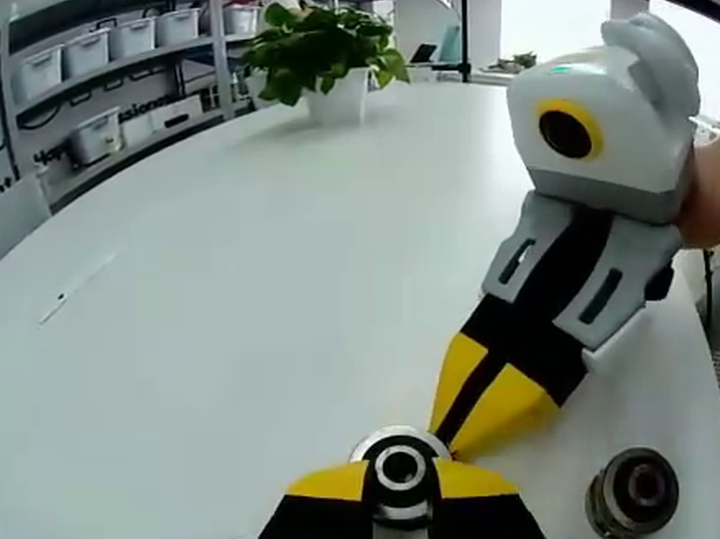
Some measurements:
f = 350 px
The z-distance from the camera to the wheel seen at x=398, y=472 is 11.3 centimeters.
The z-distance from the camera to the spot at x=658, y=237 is 9.8 centimeters.
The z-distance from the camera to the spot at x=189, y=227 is 36.7 centimeters.
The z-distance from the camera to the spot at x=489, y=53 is 422.2 centimeters.
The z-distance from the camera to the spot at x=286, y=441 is 14.8 centimeters.
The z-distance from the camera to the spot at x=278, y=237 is 31.3 centimeters.
